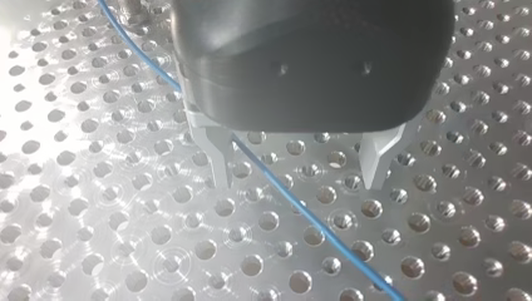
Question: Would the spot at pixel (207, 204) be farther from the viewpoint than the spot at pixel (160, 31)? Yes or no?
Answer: No.

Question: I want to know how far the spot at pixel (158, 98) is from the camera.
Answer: 200 millimetres.

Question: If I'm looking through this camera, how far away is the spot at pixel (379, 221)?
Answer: 163 millimetres.

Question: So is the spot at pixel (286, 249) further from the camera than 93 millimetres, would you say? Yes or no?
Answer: Yes.

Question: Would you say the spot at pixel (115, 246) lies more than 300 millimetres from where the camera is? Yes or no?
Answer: No.

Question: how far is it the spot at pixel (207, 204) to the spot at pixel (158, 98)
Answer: 69 millimetres.

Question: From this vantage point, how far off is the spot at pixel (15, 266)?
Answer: 154 millimetres.

